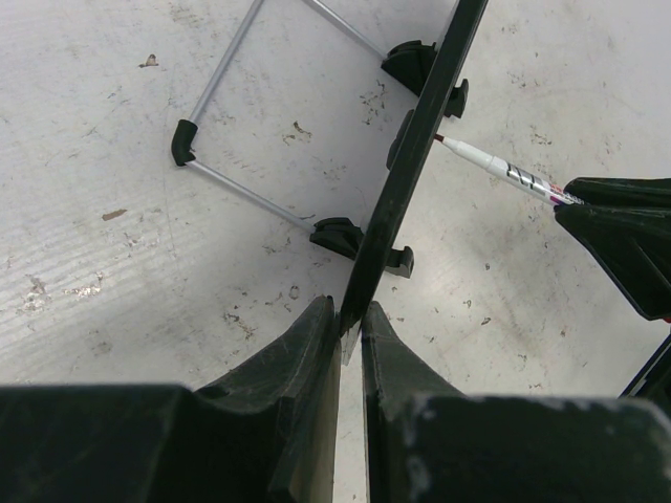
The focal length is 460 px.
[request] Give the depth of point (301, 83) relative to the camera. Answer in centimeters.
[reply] 30.9 centimeters
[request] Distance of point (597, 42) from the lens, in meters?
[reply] 0.471 meters
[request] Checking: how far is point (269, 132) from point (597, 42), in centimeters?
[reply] 39.8 centimeters
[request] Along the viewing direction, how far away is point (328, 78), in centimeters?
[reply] 31.9 centimeters
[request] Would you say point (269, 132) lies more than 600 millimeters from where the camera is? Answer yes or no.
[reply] no
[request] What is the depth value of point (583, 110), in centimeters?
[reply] 44.8 centimeters
